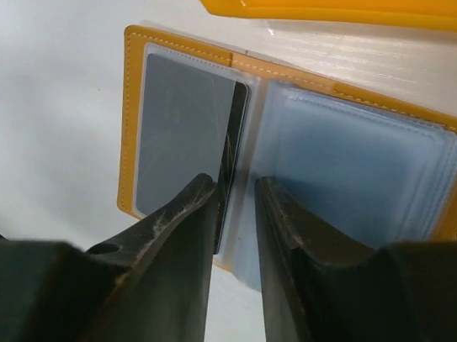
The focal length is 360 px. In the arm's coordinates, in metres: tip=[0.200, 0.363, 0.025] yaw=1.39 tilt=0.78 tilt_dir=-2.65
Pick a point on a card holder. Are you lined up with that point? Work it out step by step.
Card holder: pixel (392, 167)
Where the gripper would land if lowered vertically: (246, 176)
Error right in the image ≈ 0.058 m
Error up in the image ≈ 0.016 m
Image right, in the arm's axes = (cos(yaw), sin(yaw)) = (cos(1.39), sin(1.39)) = (0.180, 0.984)
Image up, in the arm's axes = (-sin(yaw), cos(yaw)) = (-0.984, 0.180)
Move = error right * image right + error up * image up = 0.058 * (0.180, 0.984) + 0.016 * (-0.984, 0.180) = (-0.005, 0.060) m
New position = tip + move = (0.200, 0.363) + (-0.005, 0.060) = (0.195, 0.423) m
Length of the move = sqrt((-0.005)^2 + 0.060^2) = 0.060 m
Lined up (within 0.02 m)? 0.060 >= 0.02, so no
